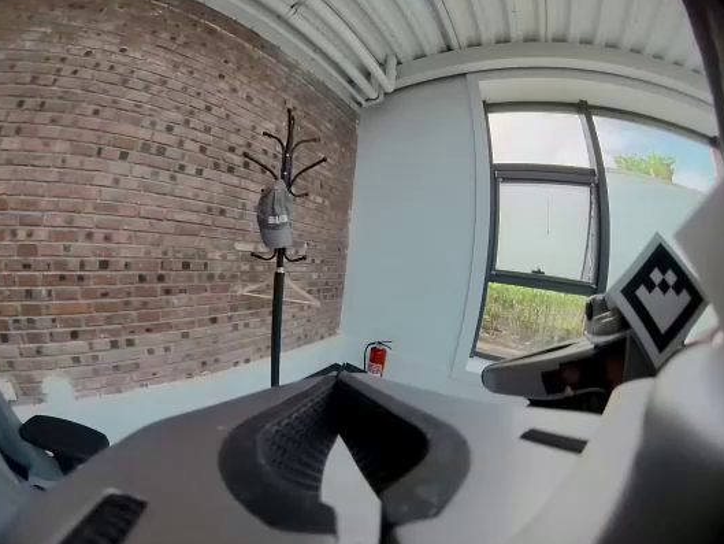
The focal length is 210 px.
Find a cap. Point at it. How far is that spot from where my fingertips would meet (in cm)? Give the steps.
Where the fingertips would meet: at (350, 368), depth ≈ 11.0 cm
Cap: at (274, 215), depth ≈ 79.6 cm
Ahead = object depth − fingertip depth = 79.6 − 11.0 = 68.6 cm
Right of the fingertips ≈ -25.6 cm
Down from the fingertips ≈ -28.4 cm
Straight-line distance = √(ahead² + right² + down²) = √(68.6² + (-25.6)² + (-28.4)²) = 78.5 cm
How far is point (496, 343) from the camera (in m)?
1.506
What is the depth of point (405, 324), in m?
1.611
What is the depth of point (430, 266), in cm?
150.0
